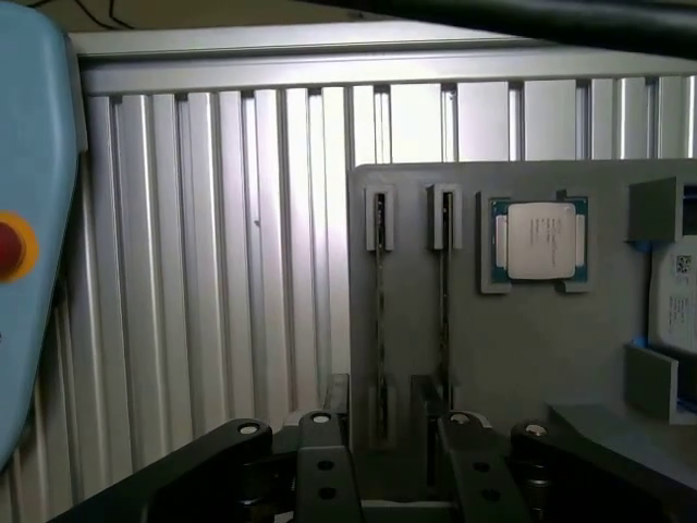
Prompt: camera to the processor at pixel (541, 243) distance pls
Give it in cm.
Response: 23.6 cm.

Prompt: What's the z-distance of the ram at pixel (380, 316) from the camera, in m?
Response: 0.247 m.

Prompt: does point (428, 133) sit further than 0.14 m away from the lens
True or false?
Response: True.

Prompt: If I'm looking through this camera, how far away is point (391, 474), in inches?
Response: 9.9 in.

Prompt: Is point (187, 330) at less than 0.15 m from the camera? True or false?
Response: False.

